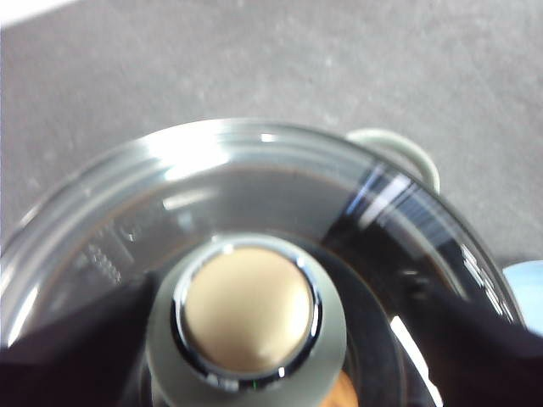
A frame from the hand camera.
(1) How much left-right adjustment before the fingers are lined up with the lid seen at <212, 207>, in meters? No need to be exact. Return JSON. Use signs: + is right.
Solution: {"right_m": -0.04}
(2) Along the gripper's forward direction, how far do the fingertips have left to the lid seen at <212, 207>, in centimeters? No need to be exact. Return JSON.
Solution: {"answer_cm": 9}
